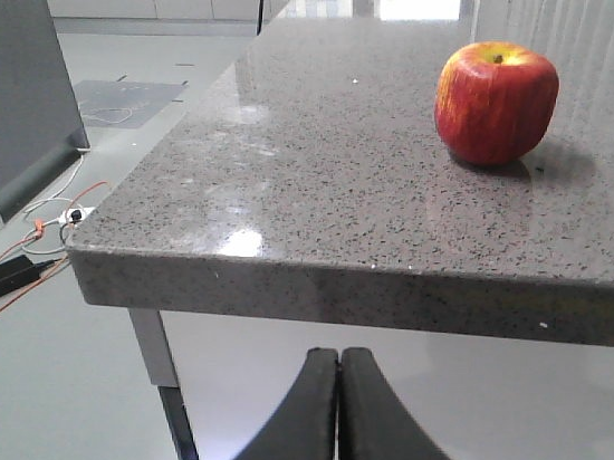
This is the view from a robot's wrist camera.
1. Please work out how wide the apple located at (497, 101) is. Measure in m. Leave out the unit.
0.069
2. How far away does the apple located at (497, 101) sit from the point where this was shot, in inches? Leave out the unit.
12.1
